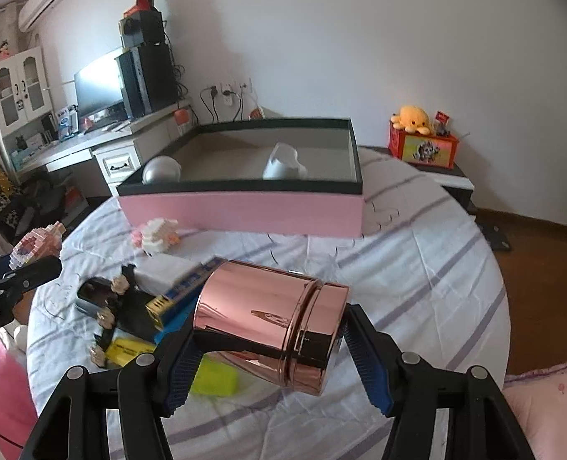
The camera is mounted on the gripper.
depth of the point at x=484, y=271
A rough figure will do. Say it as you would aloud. Eighteen centimetres.
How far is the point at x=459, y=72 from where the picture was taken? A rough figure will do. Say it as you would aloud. Ninety-one centimetres.
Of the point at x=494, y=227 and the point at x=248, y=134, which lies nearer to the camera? The point at x=248, y=134.
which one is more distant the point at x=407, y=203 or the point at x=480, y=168 The point at x=480, y=168.
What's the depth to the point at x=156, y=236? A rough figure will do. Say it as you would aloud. Twenty-three centimetres.
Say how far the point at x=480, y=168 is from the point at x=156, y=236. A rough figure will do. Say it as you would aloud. One hundred sixty-six centimetres.
